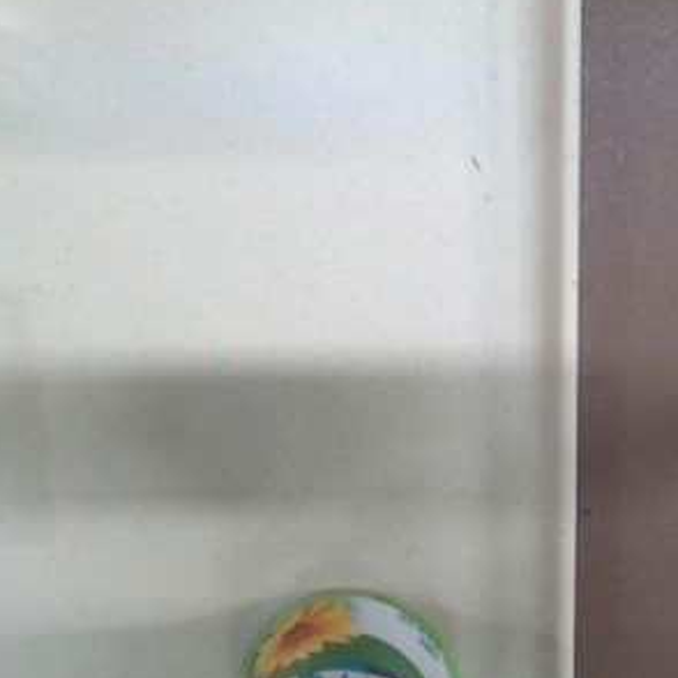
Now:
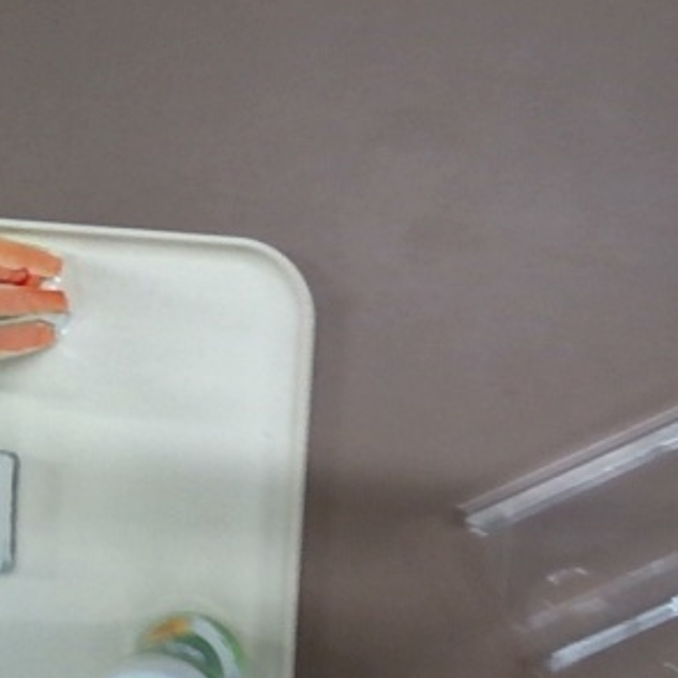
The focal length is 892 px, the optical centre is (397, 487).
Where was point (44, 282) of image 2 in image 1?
out of view
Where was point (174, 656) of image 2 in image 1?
out of view
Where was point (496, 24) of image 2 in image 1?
out of view
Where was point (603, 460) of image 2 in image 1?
out of view
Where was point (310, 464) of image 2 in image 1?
[581, 227]
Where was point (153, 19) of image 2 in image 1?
out of view
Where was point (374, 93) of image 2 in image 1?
out of view
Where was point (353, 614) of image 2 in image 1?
out of view
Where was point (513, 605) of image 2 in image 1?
out of view
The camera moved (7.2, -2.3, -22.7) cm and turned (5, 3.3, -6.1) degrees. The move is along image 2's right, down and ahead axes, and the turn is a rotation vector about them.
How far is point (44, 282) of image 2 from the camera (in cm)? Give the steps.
Same point in image 1: out of view, so can't triangulate
Estimated depth ≈ 39.0 cm
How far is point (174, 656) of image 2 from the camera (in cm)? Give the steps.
Same point in image 1: out of view, so can't triangulate
Estimated depth ≈ 36.4 cm
